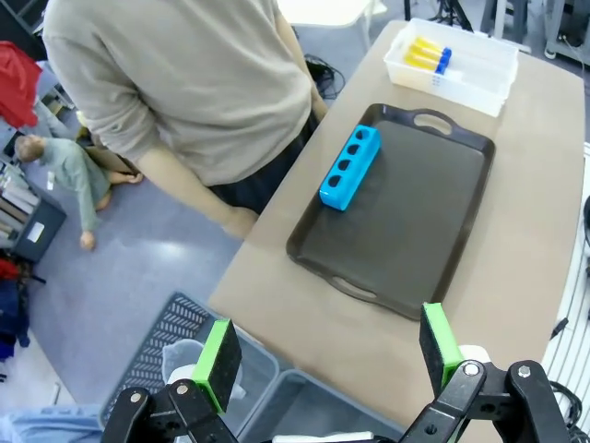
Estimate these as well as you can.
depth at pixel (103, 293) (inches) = 72.7
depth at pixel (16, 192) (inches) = 72.6
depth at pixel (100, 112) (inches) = 17.2
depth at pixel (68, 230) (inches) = 87.1
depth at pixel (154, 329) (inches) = 19.4
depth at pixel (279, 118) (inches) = 24.2
